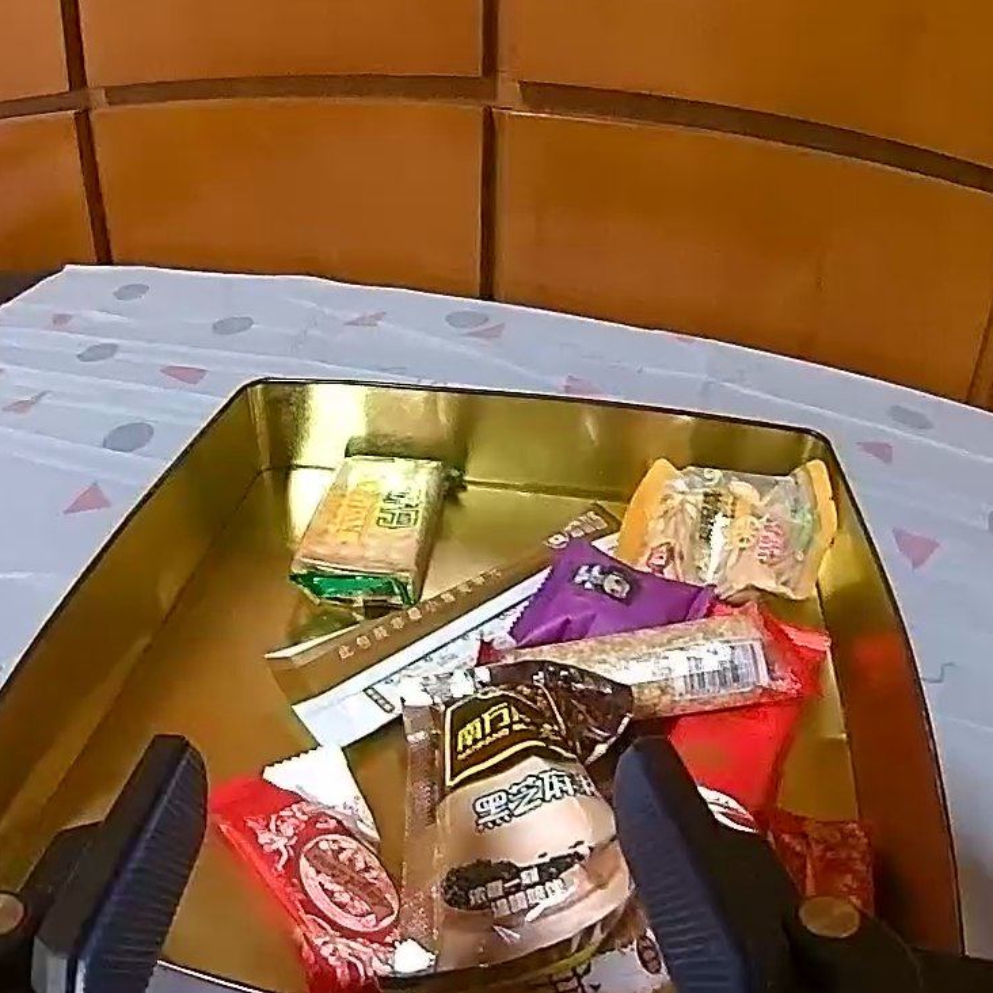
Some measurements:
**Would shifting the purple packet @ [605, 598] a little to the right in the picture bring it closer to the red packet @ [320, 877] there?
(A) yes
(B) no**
(B) no

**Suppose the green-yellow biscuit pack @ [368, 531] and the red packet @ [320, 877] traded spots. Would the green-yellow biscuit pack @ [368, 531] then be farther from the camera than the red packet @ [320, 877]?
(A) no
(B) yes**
(A) no

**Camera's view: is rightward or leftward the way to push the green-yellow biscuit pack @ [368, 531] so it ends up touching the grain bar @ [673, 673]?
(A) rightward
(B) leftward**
(A) rightward

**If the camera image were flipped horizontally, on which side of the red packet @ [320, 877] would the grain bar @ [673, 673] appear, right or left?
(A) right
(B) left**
(B) left

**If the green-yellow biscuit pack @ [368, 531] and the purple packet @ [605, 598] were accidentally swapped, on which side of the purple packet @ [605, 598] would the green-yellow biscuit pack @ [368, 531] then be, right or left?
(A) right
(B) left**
(A) right

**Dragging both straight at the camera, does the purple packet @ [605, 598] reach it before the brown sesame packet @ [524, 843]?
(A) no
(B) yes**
(A) no

